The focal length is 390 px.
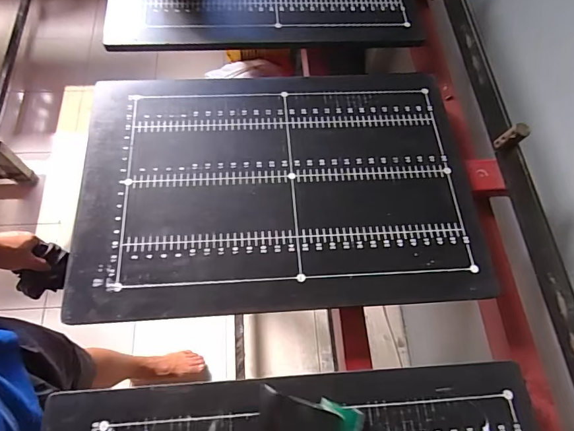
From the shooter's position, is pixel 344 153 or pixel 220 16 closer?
pixel 344 153

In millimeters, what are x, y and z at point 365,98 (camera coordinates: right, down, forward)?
(136, -206, 677)

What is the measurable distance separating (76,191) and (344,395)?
1670mm

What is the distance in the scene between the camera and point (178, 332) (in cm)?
125.4

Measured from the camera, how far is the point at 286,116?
654 mm

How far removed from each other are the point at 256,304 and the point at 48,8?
235.7 cm

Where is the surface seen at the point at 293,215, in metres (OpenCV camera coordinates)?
(0.009, -0.001, 0.581)

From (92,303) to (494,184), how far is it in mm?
646

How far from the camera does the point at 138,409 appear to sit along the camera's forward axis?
0.48 meters

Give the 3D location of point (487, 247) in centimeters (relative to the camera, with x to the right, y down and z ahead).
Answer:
(30.1, 4.7, 59.6)

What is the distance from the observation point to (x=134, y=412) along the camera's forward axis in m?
0.48

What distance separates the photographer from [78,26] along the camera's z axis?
6.233ft

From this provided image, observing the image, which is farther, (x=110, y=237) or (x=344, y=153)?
(x=344, y=153)

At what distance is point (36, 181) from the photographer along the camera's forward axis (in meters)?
1.57

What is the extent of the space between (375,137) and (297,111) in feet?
0.45

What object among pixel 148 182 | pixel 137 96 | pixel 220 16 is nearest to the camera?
pixel 148 182

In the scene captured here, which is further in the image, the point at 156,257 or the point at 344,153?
the point at 344,153

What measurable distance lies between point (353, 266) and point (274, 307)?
0.13 m

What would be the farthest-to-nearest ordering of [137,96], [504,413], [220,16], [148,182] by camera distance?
[220,16], [137,96], [148,182], [504,413]

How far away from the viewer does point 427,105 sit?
682mm

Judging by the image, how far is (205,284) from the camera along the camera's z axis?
0.53 m

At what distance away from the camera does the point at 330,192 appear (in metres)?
0.61

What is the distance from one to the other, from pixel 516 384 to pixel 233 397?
1.202 ft
